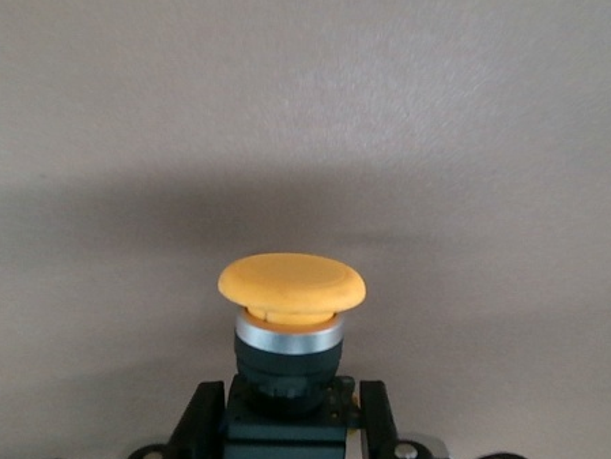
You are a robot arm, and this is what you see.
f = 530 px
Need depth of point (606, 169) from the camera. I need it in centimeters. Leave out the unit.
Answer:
17.8
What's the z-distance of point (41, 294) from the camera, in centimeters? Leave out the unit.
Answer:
18.5
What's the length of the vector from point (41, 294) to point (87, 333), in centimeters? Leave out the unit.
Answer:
2.0
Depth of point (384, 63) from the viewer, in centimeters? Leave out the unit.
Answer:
17.3
